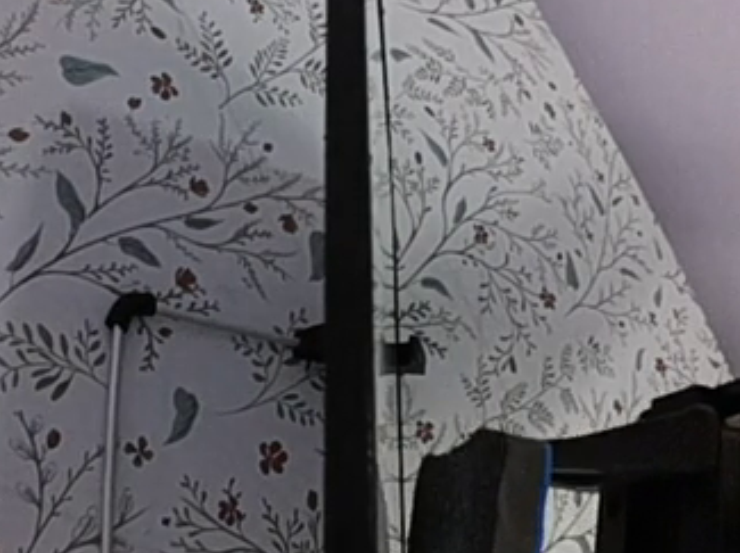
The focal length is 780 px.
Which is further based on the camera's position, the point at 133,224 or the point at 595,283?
the point at 595,283

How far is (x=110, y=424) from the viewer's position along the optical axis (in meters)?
0.306

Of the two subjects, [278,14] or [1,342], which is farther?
[278,14]

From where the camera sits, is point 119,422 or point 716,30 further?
point 716,30

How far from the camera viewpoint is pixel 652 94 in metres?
0.763

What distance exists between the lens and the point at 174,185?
0.375 m

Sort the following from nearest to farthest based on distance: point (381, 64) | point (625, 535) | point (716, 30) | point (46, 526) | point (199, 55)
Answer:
point (625, 535) < point (46, 526) < point (199, 55) < point (381, 64) < point (716, 30)

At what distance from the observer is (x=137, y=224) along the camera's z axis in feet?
1.160

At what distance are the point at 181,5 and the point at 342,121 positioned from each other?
364 millimetres

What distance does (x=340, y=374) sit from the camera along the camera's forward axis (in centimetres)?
9.0

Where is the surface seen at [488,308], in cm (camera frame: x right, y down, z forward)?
(7.8, 2.1, 50.8)

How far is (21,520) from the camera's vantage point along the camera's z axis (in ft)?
0.876

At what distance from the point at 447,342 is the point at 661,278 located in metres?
0.335

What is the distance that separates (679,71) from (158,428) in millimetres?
645

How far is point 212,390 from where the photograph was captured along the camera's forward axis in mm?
348

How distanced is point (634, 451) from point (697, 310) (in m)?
0.582

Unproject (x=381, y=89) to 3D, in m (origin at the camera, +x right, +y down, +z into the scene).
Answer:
(0.008, -0.125, 0.511)

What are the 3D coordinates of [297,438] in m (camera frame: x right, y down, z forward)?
(-0.035, 0.078, 0.368)

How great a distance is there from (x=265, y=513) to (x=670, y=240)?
1.998 feet

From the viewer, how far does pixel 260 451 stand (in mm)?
353

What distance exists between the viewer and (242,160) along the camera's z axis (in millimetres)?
413

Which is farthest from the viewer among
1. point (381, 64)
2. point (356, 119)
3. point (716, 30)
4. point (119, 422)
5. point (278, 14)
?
point (716, 30)
